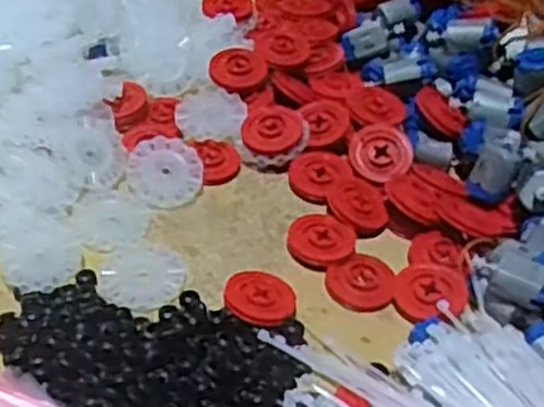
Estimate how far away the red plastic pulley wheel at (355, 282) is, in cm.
37.5
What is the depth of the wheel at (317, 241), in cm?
38.8
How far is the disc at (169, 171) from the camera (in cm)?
42.1
